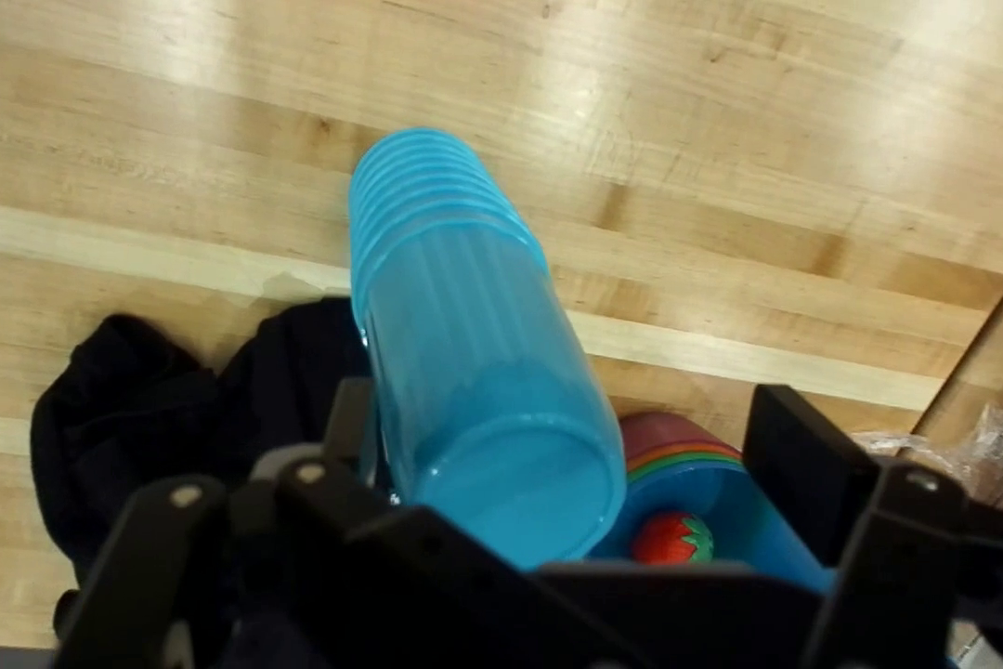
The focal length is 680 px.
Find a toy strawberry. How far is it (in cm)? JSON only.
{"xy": [672, 538], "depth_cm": 41.6}
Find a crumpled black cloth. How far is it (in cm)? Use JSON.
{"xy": [142, 418], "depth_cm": 33.6}
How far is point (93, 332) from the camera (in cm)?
37.5
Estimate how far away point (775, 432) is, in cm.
14.8
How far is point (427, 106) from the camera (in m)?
0.338
